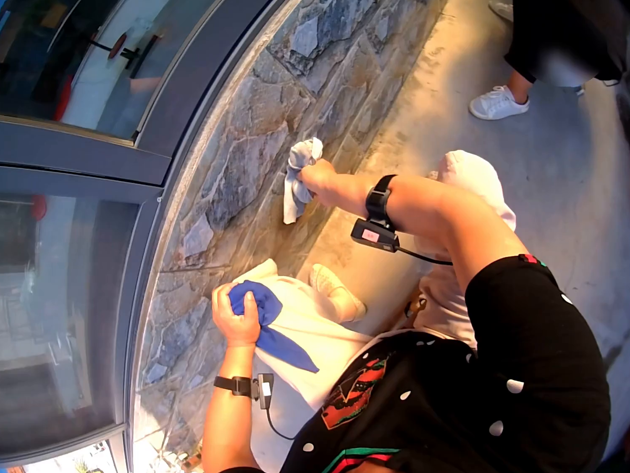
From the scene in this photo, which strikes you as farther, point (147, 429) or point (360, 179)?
point (147, 429)

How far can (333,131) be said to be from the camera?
598 millimetres

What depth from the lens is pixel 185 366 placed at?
602 millimetres

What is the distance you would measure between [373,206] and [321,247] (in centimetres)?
53.4

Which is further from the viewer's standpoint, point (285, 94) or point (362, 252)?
point (362, 252)

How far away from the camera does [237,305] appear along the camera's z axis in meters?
0.432

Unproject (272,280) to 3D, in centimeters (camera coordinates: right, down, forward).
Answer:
(-9.2, 9.5, 55.3)

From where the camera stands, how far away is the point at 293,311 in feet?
1.650

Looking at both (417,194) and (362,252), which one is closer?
(417,194)

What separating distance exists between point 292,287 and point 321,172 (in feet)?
0.856

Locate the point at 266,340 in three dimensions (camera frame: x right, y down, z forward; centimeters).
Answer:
(-9.1, 19.8, 46.2)

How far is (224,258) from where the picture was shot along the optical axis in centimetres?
51.4

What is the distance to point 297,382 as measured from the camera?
0.460 metres

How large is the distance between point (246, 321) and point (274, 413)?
0.835 m

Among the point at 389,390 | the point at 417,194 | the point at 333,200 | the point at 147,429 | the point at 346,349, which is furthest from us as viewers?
the point at 147,429

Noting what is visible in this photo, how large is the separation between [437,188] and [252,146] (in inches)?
11.69

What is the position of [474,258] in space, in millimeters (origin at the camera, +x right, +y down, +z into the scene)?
(153, 20, 213)

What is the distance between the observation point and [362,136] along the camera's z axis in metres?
0.738

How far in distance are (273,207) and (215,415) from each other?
1.424 feet

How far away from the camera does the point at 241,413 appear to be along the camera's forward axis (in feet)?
1.109

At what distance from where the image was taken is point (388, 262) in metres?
0.813

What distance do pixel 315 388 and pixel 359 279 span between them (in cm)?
45.2

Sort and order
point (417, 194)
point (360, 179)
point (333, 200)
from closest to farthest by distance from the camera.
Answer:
point (417, 194), point (360, 179), point (333, 200)
